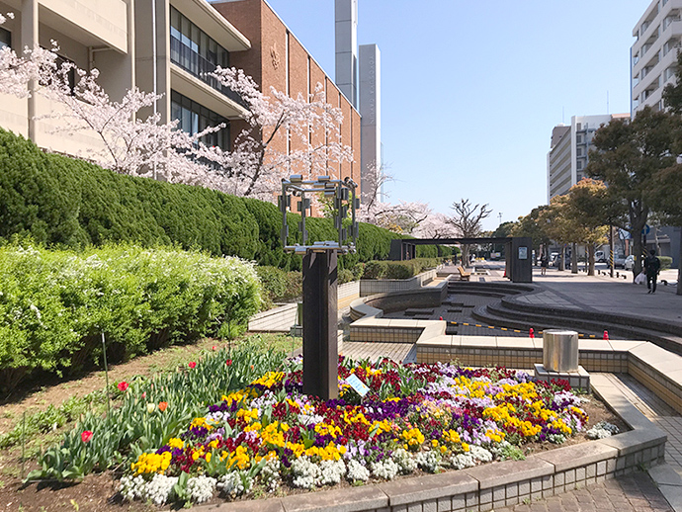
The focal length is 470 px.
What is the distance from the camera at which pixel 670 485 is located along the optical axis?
146 inches

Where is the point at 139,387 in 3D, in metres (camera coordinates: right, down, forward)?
(-2.00, 1.31, 4.63)

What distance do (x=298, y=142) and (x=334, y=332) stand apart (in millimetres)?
28054

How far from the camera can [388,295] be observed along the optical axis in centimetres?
1839

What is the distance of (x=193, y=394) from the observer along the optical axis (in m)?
4.45

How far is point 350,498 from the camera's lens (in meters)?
3.03

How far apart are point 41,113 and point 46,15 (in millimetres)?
3406

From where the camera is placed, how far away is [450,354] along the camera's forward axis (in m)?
7.73

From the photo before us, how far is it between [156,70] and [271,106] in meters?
6.29

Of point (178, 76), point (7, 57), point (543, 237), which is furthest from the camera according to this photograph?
point (543, 237)

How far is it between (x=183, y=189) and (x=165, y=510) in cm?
1006

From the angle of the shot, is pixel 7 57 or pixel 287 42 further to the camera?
pixel 287 42

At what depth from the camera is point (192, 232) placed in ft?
38.2

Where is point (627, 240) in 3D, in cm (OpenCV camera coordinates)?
(4539, -243, 7394)

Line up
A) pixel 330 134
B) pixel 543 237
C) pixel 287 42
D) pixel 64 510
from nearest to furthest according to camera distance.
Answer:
pixel 64 510, pixel 287 42, pixel 330 134, pixel 543 237

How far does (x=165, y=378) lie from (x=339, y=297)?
45.2 ft

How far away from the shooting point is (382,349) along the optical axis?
927 centimetres

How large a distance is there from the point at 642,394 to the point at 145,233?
934cm

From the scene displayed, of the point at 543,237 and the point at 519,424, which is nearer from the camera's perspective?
the point at 519,424

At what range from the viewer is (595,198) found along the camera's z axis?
84.7ft

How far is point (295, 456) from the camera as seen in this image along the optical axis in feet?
11.5

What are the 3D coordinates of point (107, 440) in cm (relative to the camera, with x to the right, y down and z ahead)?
(-171, 135, 341)

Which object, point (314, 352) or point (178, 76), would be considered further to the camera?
point (178, 76)
